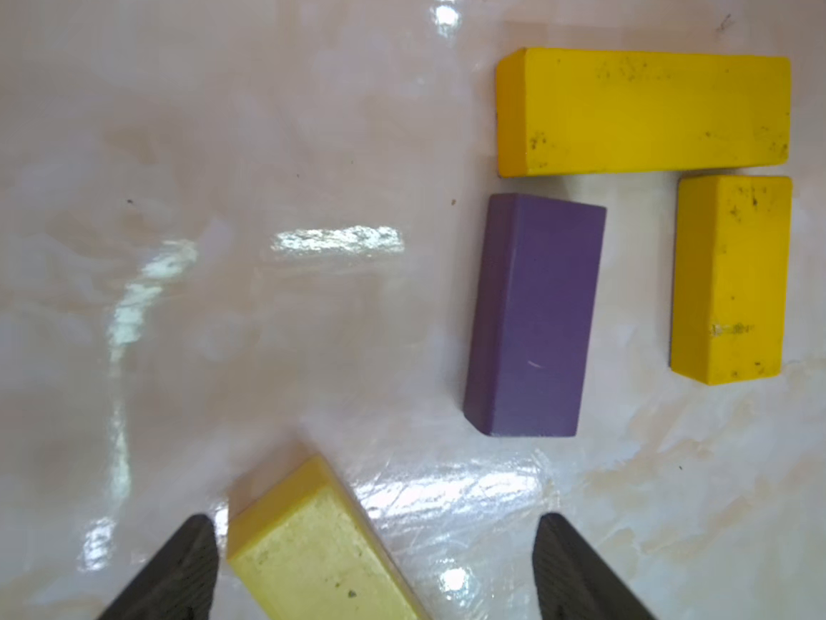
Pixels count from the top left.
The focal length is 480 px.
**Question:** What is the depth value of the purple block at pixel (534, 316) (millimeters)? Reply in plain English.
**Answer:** The purple block at pixel (534, 316) has a depth from the camera of 126 mm.

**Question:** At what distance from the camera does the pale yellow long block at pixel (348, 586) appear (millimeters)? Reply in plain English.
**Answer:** The estimated depth of the pale yellow long block at pixel (348, 586) from the camera is 119 mm.

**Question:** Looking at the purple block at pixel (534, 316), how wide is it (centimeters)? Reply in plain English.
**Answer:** The purple block at pixel (534, 316) is roughly 3.1 cm across.

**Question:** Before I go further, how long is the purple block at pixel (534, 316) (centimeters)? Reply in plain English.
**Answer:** The physical length of the purple block at pixel (534, 316) comes to roughly 5.9 cm.

